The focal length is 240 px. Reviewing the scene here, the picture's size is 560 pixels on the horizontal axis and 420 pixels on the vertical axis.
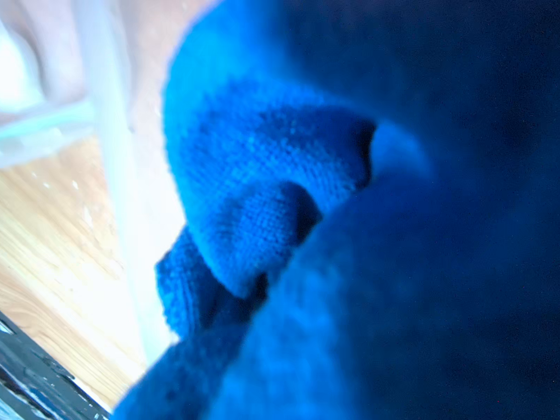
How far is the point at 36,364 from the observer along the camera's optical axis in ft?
0.68

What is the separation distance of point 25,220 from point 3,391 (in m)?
0.21

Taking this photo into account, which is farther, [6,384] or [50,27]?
[6,384]

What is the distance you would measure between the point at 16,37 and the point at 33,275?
0.15 m

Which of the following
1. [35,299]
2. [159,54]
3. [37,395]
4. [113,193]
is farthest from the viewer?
[37,395]

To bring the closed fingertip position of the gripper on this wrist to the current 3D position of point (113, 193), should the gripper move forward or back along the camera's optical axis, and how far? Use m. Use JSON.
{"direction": "forward", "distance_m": 0.034}

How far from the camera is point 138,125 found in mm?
114

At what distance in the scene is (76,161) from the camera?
0.13 m

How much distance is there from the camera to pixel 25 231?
0.16 meters

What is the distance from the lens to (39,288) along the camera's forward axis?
17.3 centimetres

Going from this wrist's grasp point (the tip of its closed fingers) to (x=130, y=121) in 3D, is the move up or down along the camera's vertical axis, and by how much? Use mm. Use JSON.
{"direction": "up", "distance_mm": 89}

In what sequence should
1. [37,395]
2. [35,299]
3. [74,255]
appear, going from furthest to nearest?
[37,395]
[35,299]
[74,255]

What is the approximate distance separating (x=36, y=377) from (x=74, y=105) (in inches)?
9.74

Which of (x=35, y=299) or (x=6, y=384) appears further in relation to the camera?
(x=6, y=384)

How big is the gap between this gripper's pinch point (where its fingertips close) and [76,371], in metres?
0.21

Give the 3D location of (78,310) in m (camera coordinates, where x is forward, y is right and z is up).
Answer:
(0.170, -0.146, -0.068)

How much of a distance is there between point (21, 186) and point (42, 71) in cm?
7.3

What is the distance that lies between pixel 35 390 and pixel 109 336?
142 mm

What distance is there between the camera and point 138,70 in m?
0.10

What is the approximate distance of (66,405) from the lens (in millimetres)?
218

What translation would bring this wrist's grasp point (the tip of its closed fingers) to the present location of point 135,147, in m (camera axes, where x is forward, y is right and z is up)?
(0.022, -0.073, 0.078)

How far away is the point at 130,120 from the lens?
11.4 centimetres

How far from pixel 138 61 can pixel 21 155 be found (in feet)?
0.34

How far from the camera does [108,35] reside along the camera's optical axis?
10.3cm

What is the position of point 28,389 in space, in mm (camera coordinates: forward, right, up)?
(225, -242, -160)

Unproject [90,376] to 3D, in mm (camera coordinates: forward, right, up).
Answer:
(192, -155, -127)
